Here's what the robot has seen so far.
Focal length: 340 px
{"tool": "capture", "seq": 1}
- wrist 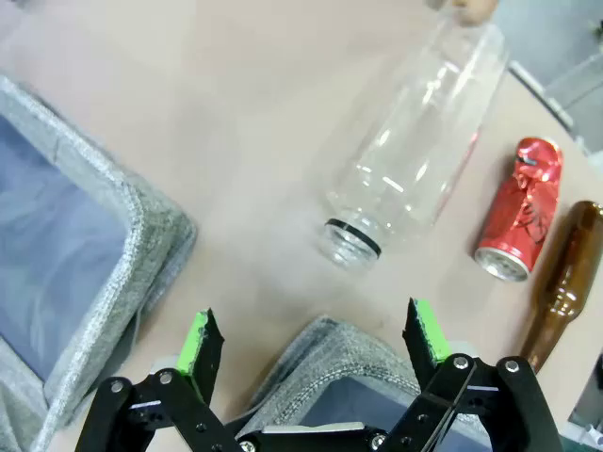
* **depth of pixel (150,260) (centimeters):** 17
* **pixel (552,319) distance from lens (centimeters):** 24
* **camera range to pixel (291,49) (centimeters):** 27
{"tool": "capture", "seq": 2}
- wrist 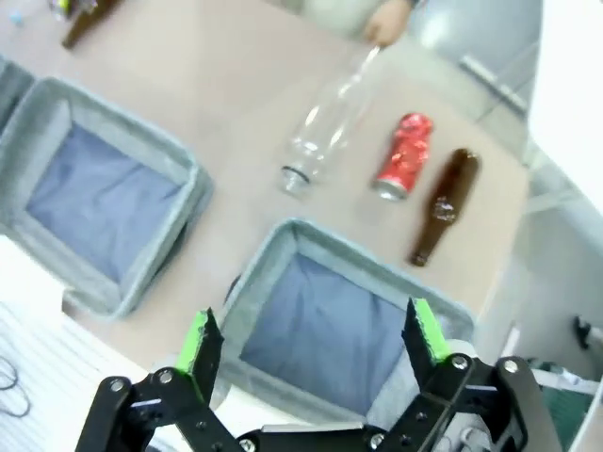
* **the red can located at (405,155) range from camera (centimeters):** 45
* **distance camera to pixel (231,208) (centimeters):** 45
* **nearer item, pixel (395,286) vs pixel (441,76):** pixel (395,286)
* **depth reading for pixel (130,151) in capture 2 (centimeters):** 43
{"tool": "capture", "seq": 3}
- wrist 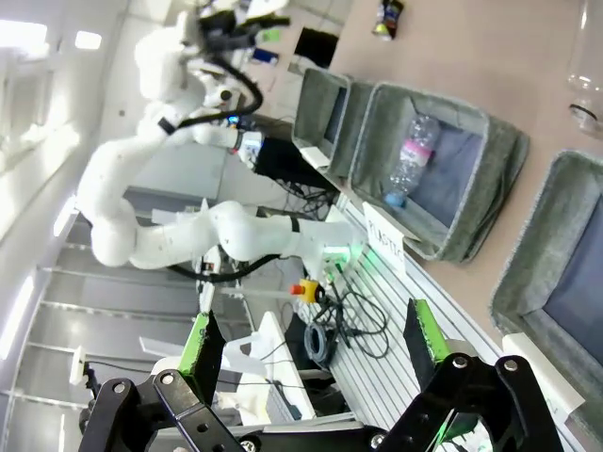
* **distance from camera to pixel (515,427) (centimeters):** 7
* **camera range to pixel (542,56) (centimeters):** 37
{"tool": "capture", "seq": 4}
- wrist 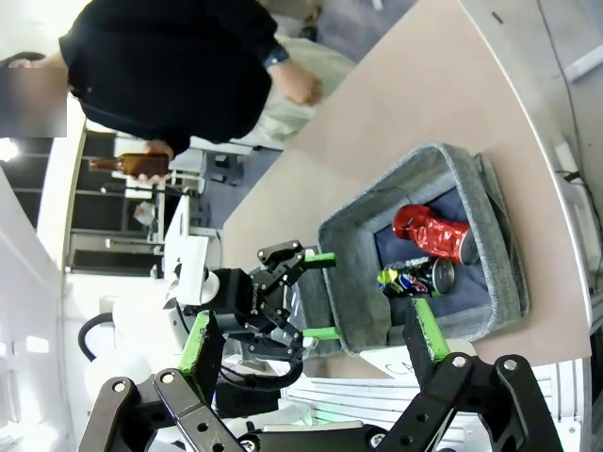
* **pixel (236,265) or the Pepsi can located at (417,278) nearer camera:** Pepsi can located at (417,278)
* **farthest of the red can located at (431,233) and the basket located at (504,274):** red can
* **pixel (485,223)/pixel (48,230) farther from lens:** pixel (48,230)
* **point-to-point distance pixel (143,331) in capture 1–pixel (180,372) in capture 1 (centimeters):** 16
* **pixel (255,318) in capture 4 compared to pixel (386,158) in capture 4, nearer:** pixel (255,318) in capture 4
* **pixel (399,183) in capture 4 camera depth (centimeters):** 45
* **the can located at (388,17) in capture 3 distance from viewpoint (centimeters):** 68
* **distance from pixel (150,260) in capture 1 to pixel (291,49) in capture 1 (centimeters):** 21
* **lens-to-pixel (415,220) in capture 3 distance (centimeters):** 59
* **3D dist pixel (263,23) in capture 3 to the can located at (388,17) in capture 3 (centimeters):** 33
